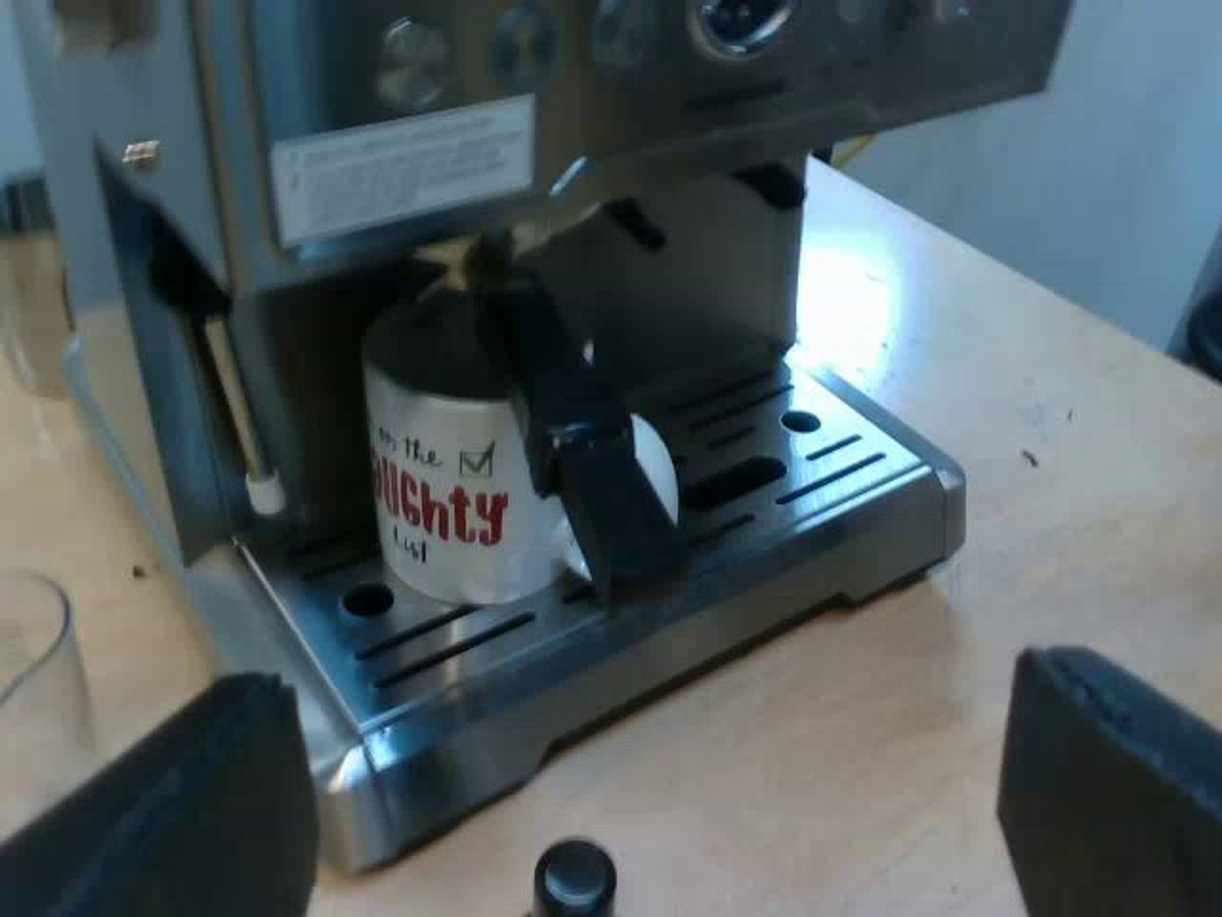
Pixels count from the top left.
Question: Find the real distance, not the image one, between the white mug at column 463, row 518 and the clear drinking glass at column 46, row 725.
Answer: 0.141 metres

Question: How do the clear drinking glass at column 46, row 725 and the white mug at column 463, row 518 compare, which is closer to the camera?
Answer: the clear drinking glass

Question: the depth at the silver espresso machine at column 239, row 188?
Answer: 0.264 metres

